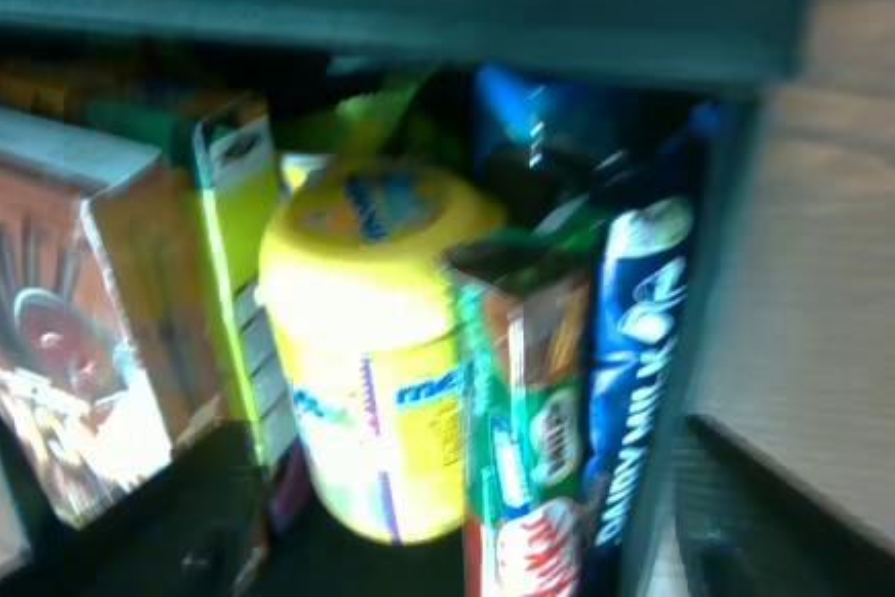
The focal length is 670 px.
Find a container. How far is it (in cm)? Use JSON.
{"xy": [364, 228], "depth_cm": 14.6}
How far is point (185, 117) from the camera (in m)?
0.149
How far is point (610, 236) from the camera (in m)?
0.139
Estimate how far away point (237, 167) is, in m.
0.161
